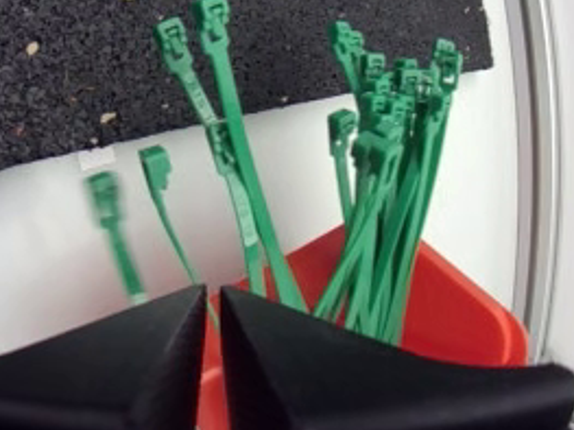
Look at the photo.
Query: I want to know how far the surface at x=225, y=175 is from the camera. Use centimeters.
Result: About 14.0cm
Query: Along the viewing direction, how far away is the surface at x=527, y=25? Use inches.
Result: About 15.9in
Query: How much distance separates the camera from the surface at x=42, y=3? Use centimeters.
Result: About 14.6cm
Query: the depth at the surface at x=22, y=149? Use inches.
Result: About 6.0in
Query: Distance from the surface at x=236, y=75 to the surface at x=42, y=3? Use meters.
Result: About 0.088m
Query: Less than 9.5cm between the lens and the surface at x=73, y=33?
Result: No
